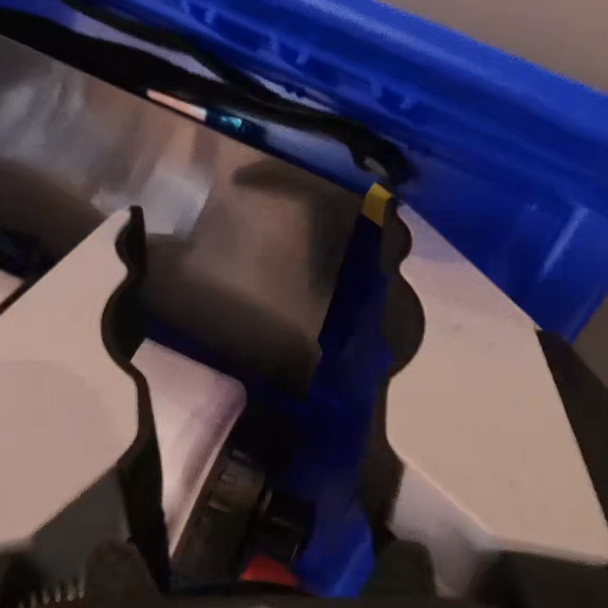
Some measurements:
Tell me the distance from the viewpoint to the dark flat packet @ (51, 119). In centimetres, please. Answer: approx. 17.4 cm
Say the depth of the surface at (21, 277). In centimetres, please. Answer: approx. 20.5 cm
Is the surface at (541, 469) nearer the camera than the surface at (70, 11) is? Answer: yes
